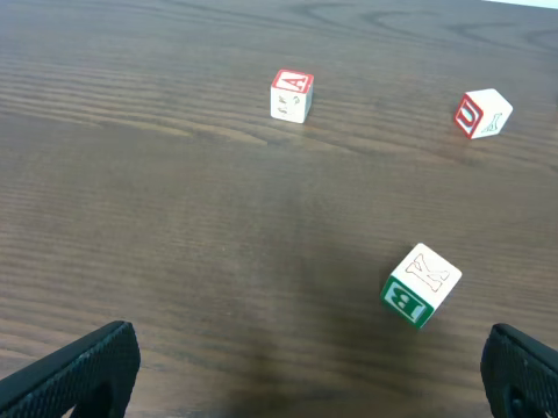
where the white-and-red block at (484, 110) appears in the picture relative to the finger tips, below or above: Above.
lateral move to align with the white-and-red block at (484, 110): 14.6 centimetres right.
